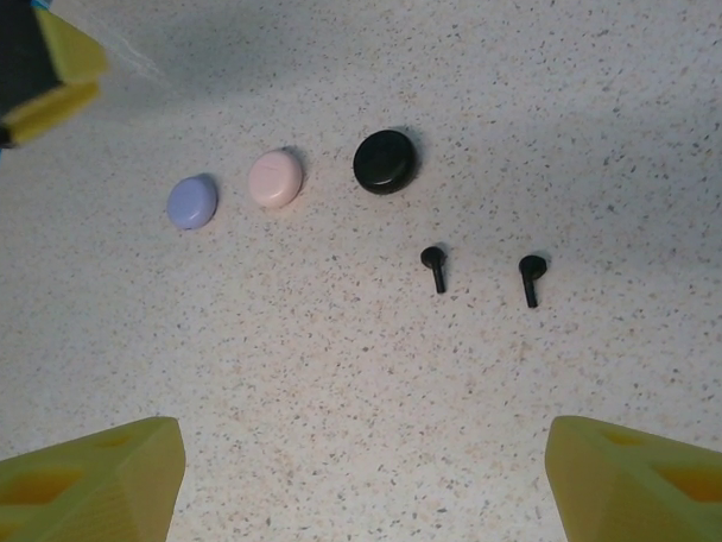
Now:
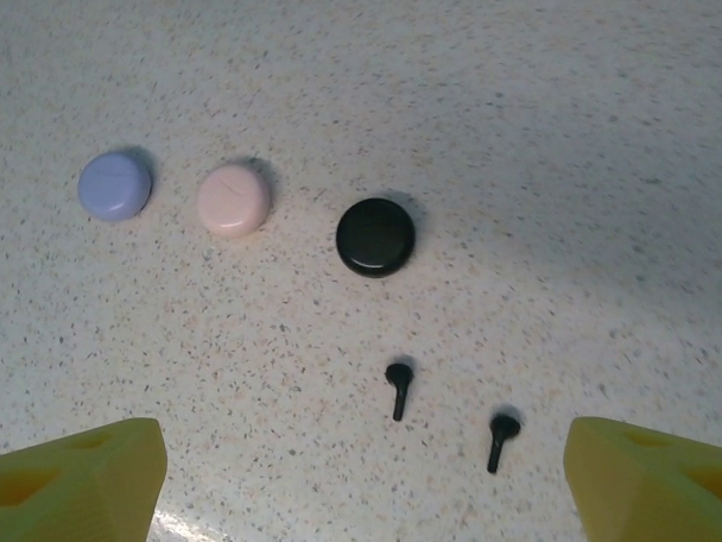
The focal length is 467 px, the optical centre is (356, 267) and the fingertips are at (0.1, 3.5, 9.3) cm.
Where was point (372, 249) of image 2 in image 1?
[382, 167]
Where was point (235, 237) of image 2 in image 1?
[283, 205]
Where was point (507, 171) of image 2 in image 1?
[477, 77]
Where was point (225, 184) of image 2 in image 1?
[264, 166]
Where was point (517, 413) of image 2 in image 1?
[541, 253]
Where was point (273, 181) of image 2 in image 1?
[302, 156]
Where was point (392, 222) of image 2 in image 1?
[393, 142]
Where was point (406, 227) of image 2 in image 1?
[406, 143]
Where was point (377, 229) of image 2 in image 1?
[382, 150]
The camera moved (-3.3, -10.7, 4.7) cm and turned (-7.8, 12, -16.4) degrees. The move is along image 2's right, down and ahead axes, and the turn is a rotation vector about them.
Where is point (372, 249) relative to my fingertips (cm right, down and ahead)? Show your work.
Same point in image 1: (382, 167)
Lens distortion: small
Without the rotation = (382, 167) rotated by (7.8, -12, 16.4) degrees = (322, 96)
Disparity in y = 96 − 249 = -153 px
Pixels from centre = 96 − 267 = -171 px
Depth = (focal length × move down − pixels from centre × move ahead) / disparity = (467 × (-10.7) − (-171) × 4.7) / (-153) = (-4996.9 − (-803.7)) / (-153) = -4193.2 / (-153) = 27.4 cm
Right of the camera = (x − centre x) × depth / focal length = (372 − 356) × 27.4 / 467 = 0.9 cm
Down from the camera = (y − centre y) × depth / focal length = (249 − 267) × 27.4 / 467 = -1.1 cm
Offset = (right, down, depth) − fingertips = (0.9, -1.1, 27.4) − (0.1, 3.5, 9.3) = (0.8, -4.6, 18.1) cm
If I closed now, would that point be between the fingertips? no
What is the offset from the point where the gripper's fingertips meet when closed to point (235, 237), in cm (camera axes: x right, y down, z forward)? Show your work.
Same point in image 1: (283, 205)
Lens distortion: small
Without the rotation = (283, 205) rotated by (7.8, -12, 16.4) degrees = (207, 100)
Disparity in y = 100 − 237 = -137 px
Pixels from centre = 100 − 267 = -167 px
Depth = (focal length × move down − pixels from centre × move ahead) / disparity = (467 × (-10.7) − (-167) × 4.7) / (-137) = (-4996.9 − (-784.9)) / (-137) = -4212 / (-137) = 30.7 cm
Right of the camera = (x − centre x) × depth / focal length = (235 − 356) × 30.7 / 467 = -8.0 cm
Down from the camera = (y − centre y) × depth / focal length = (237 − 267) × 30.7 / 467 = -2.0 cm
Offset = (right, down, depth) − fingertips = (-8.0, -2.0, 30.7) − (0.1, 3.5, 9.3) = (-8.1, -5.5, 21.4) cm
If I closed now, would that point be between the fingertips? no
